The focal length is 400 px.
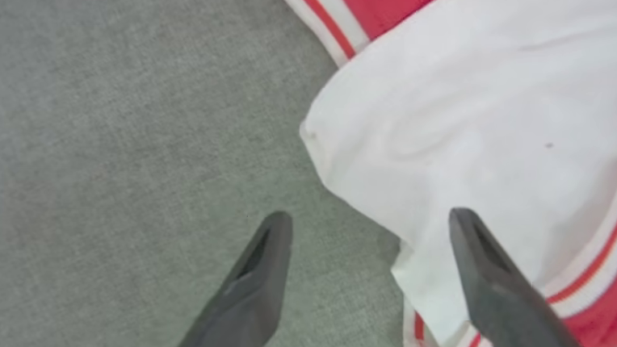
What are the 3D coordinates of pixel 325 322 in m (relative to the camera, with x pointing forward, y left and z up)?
(0.163, -0.006, -0.060)

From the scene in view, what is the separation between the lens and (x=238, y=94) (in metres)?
0.167

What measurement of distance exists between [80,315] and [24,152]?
73 millimetres

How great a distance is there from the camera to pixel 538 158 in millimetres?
134

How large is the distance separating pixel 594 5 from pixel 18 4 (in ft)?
0.774

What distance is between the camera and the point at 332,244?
0.161 metres

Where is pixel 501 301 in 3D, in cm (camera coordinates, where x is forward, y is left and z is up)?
(7.0, -3.5, -2.4)

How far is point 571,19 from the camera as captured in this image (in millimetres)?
130

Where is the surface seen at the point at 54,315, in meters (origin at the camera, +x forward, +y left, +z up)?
(0.182, 0.106, -0.059)

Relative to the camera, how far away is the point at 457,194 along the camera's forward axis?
13.6 centimetres

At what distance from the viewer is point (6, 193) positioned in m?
0.185

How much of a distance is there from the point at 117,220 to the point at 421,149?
12.7 cm

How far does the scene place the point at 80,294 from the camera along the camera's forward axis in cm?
18.0

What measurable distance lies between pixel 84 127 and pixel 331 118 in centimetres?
10.8

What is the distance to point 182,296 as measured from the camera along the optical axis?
17.2cm

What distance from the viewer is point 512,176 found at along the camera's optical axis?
135 millimetres

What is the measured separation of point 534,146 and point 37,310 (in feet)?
0.697
